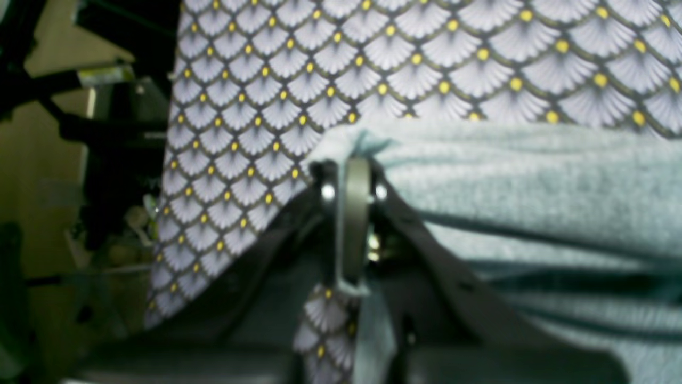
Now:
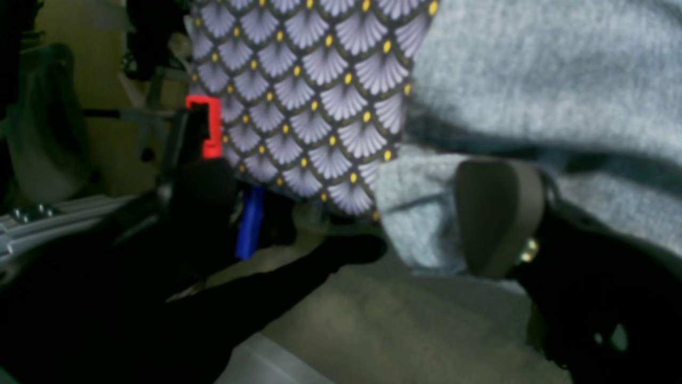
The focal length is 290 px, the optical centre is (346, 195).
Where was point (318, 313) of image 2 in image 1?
out of view
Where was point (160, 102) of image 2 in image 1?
[107, 257]
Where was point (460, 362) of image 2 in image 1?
out of view
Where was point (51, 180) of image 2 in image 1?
out of view
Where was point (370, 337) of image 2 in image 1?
out of view
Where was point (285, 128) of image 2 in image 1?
out of view
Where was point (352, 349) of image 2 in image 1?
out of view
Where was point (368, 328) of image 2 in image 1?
out of view
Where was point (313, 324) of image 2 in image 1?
out of view
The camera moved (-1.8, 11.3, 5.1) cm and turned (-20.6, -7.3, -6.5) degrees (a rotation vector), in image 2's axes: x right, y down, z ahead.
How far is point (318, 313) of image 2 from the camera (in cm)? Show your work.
In image 1: out of view, so can't triangulate
Depth ≈ 118.7 cm
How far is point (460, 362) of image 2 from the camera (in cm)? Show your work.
In image 1: out of view, so can't triangulate
Depth ≈ 94.7 cm
